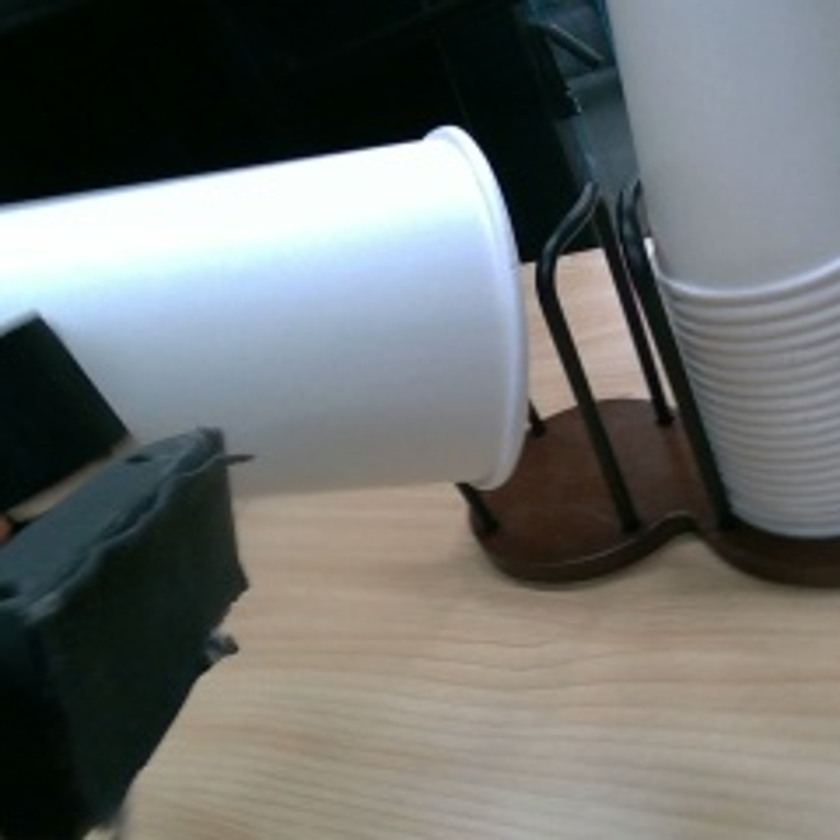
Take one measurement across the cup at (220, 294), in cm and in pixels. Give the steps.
Actual size ~ 5.8 cm
Opposite edges: (200, 177), (256, 494)
Size in the image = sqrt((256 - 200)**2 + (494 - 177)**2) = 322 px
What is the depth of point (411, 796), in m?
0.25
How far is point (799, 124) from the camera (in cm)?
18.6
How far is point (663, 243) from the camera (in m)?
0.22
